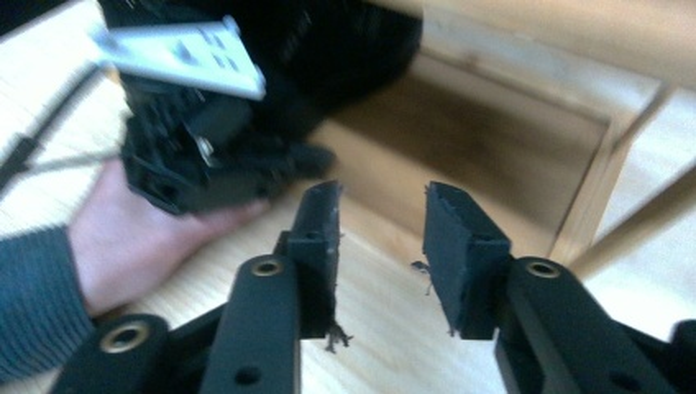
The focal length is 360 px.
Could you estimate how far the surface at x=87, y=102 is from the camera, in mm?
358
Could you estimate how far the surface at x=376, y=363 is from the camera, in mm?
216
Could you estimate how far the surface at x=368, y=169 is from the camera, in mm?
289
Could you estimate how far the surface at x=591, y=128 is from the camera, in mm?
297
Could you estimate how far the surface at x=471, y=17 is from the camera, in mm?
92
Could you estimate how far the surface at x=512, y=107 is from the camera, in mm?
316
Distance, the surface at x=591, y=128 to the surface at x=512, y=107, in mm?
65
How far is the surface at x=184, y=301 from where the picture was taken, in mm?
243
